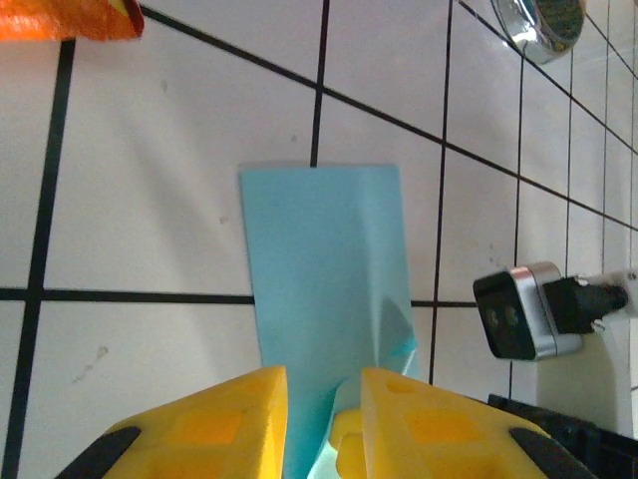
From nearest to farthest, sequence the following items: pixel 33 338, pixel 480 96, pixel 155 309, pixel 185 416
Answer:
pixel 185 416 → pixel 33 338 → pixel 155 309 → pixel 480 96

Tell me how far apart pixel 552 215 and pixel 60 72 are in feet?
1.21

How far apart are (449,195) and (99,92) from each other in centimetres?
19.8

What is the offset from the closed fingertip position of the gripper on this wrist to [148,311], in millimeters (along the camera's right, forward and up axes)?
(-60, 43, 10)

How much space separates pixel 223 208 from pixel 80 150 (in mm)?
52

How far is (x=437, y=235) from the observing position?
24.0 centimetres

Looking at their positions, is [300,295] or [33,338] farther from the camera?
[300,295]

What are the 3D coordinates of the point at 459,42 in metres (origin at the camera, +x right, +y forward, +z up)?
(0.094, 0.259, 0.132)

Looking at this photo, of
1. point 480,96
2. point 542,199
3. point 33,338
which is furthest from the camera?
point 542,199

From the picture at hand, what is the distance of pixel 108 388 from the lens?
5.07 inches

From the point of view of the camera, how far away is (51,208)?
120 mm

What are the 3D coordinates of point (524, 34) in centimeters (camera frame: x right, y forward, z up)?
(15.9, 29.8, 15.8)

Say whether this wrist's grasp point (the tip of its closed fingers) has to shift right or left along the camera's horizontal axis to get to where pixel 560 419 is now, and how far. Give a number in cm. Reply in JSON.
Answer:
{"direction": "right", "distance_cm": 8.6}

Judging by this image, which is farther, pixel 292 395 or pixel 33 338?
pixel 292 395

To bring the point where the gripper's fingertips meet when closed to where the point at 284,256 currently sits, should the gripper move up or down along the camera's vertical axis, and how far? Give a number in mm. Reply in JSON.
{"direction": "up", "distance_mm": 28}

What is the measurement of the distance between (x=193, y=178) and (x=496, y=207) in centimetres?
22.5

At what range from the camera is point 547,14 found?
0.30 metres

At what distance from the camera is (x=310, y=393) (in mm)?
180

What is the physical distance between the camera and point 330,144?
189 millimetres

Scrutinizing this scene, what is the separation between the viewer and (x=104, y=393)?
0.13 metres

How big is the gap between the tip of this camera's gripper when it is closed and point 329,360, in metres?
0.10

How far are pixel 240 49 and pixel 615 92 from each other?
49.7 cm

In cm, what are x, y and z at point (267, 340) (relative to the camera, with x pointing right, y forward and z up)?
(-2.1, 16.7, -4.2)

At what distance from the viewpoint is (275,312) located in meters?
0.17

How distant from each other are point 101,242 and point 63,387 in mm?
46

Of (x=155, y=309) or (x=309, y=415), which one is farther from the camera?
(x=309, y=415)

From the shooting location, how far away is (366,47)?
8.07 inches
